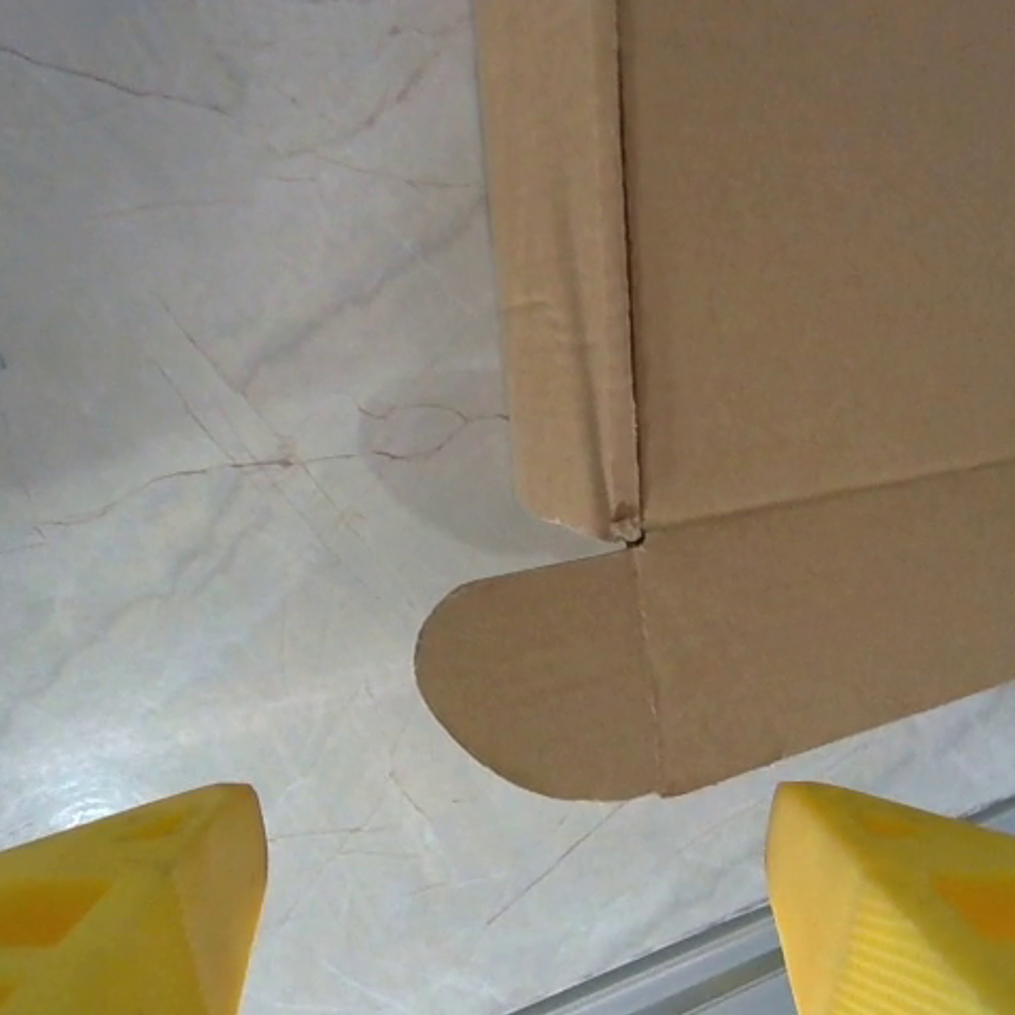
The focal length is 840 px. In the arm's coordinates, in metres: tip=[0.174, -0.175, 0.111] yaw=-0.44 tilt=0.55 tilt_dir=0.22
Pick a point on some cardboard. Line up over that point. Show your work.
Cardboard: pixel (833, 255)
Going straight down, the gripper lands at: (317, 625)
Gap right in the image ≈ 0.085 m
Gap up in the image ≈ 0.074 m
Image right, in the arm's axes = (cos(yaw), sin(yaw)) = (cos(-0.44), sin(-0.44)) = (0.905, -0.426)
Image up, in the arm's axes = (-sin(yaw), cos(yaw)) = (0.426, 0.905)
Move = gap right × image right + gap up × image up = 0.085 × (0.905, -0.426) + 0.074 × (0.426, 0.905) = (0.108, 0.031) m
Goal = tip + move = (0.174, -0.175) + (0.108, 0.031) = (0.282, -0.144) m
Distance to move = √(0.108² + 0.031²) = 0.112 m
Lined up already (within 0.02 m)? 0.112 ≥ 0.02, so no
